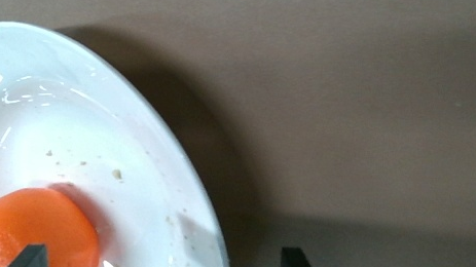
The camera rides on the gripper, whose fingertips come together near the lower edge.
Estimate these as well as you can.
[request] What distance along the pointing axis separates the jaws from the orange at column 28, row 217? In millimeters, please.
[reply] 51 millimeters
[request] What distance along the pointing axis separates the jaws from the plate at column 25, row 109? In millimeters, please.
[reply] 82 millimeters
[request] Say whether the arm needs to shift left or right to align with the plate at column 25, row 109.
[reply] left
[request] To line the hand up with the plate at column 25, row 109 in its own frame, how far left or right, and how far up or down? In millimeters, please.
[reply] left: 90 millimeters, then up: 52 millimeters
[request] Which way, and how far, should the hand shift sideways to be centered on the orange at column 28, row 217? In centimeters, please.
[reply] left: 7.8 centimeters
